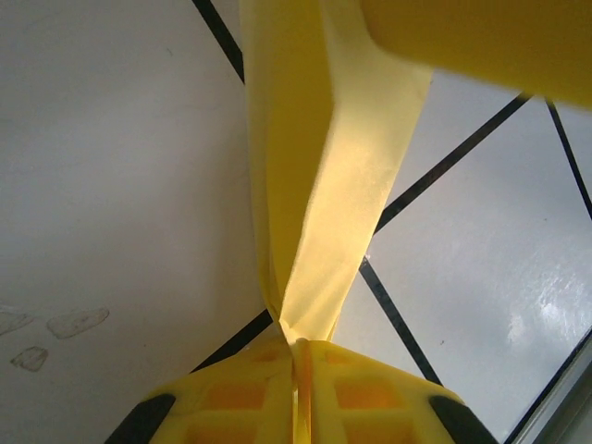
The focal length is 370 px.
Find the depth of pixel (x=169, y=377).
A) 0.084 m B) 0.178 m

A)

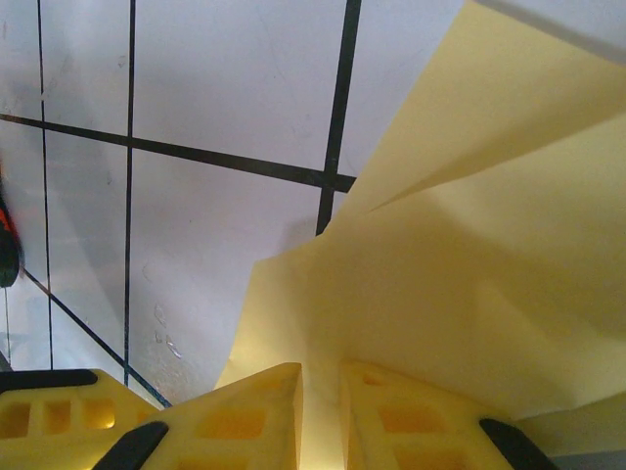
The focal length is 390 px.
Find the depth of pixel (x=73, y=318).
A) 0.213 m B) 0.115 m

A)

